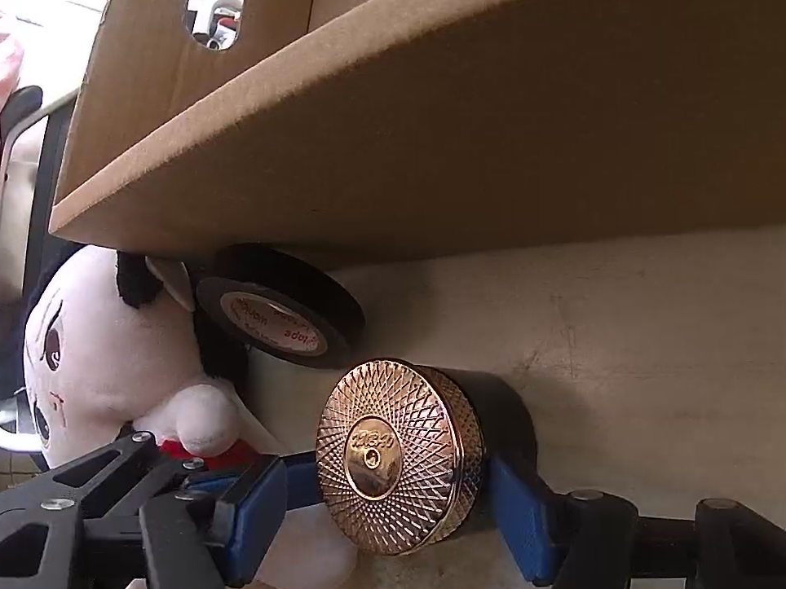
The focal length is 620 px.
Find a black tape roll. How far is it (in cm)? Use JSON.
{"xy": [260, 292], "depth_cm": 19.3}
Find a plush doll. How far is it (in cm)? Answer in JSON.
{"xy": [119, 348], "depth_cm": 21.6}
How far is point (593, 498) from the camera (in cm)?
9.8
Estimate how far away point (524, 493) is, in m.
0.10
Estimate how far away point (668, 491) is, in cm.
14.0
